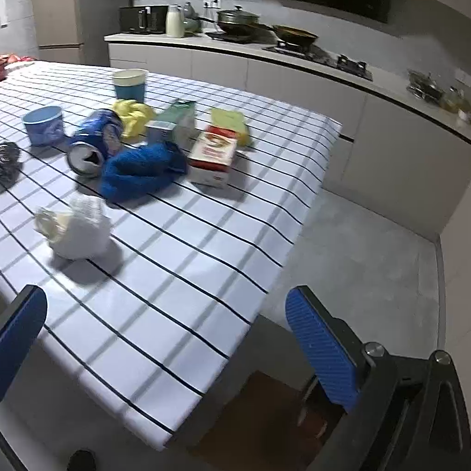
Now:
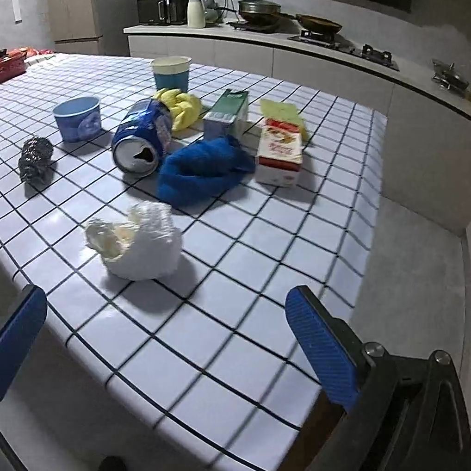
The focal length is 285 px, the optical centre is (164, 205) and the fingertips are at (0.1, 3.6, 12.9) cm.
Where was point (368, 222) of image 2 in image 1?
[296, 218]
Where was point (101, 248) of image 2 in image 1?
[46, 232]
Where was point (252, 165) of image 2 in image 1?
[186, 167]
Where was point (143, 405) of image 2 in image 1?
[67, 358]
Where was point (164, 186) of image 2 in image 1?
[105, 184]
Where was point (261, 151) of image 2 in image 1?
[194, 155]
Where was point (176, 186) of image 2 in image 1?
[114, 184]
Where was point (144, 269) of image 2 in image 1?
[77, 250]
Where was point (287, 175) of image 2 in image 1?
[215, 176]
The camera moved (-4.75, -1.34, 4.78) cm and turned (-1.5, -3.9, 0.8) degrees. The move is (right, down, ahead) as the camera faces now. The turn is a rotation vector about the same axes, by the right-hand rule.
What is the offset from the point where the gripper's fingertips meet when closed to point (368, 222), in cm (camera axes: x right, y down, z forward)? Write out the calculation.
Same point in image 1: (296, 218)
Lens distortion: too large to triangulate
Depth by eye ≈ 25.9 cm
Right of the camera ≈ 22.8 cm
Down from the camera ≈ 1.8 cm
Offset = (right, down, depth) - fingertips = (22.8, 1.8, 25.9) - (0.1, 3.6, 12.9) = (22.7, -1.8, 13.0) cm
Would closing now pinch that exact spot? no
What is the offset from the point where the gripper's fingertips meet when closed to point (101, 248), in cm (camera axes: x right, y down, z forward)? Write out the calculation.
Same point in image 1: (46, 232)
Lens distortion: too large to triangulate
Depth by eye ≈ 22.2 cm
Right of the camera ≈ -5.1 cm
Down from the camera ≈ 3.4 cm
Offset = (right, down, depth) - fingertips = (-5.1, 3.4, 22.2) - (0.1, 3.6, 12.9) = (-5.2, -0.2, 9.3) cm
Would closing now pinch that exact spot? no
